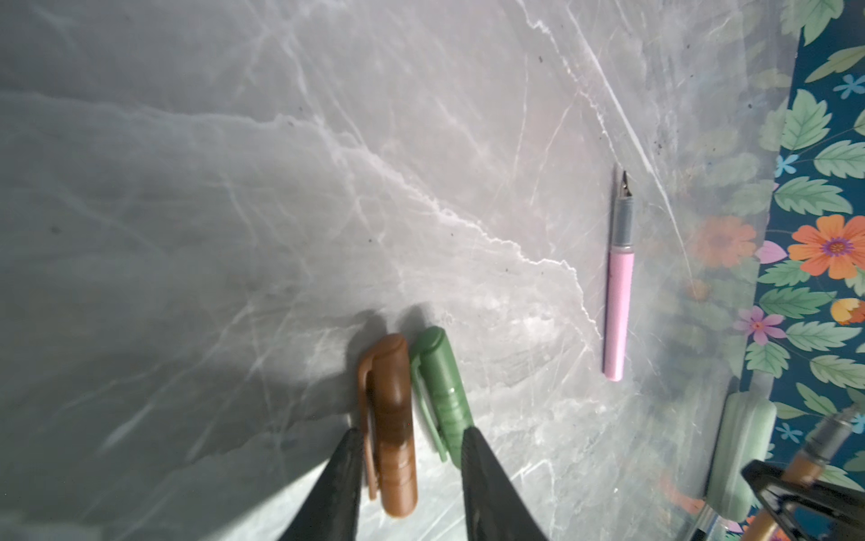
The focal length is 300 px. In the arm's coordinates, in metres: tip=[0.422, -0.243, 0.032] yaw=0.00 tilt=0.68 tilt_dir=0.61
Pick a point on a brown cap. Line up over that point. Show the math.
Brown cap: at (389, 411)
Where the gripper would land: (405, 441)
Gap right in the image ≈ -0.005 m
Gap up in the image ≈ 0.010 m
Image right, in the arm's axes = (cos(yaw), sin(yaw)) = (cos(0.00), sin(0.00)) = (1.000, 0.000)
Image up, in the arm's axes = (-sin(yaw), cos(yaw)) = (0.000, 1.000)
Move = gap right * image right + gap up * image up = -0.005 * (1.000, 0.000) + 0.010 * (0.000, 1.000) = (-0.005, 0.010) m
New position = tip + move = (0.422, -0.243) + (-0.005, 0.010) = (0.417, -0.233) m
Length of the move = sqrt((-0.005)^2 + 0.010^2) = 0.011 m
Lined up already (within 0.02 m)? 0.011 < 0.02, so yes
